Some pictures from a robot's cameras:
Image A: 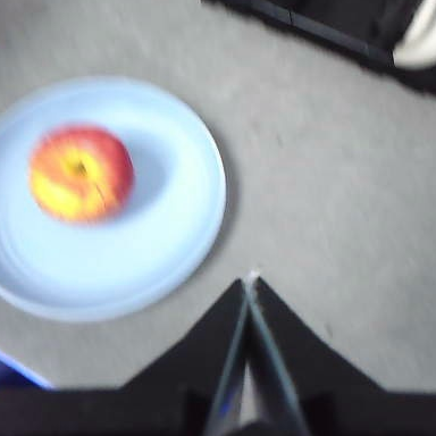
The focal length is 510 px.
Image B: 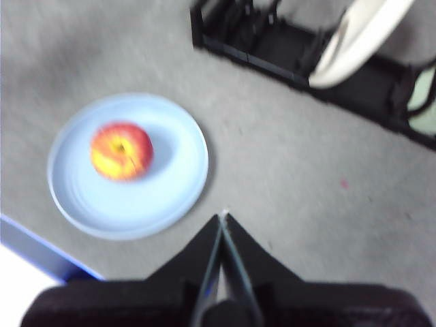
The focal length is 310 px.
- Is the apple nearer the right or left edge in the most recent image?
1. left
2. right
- 1. left
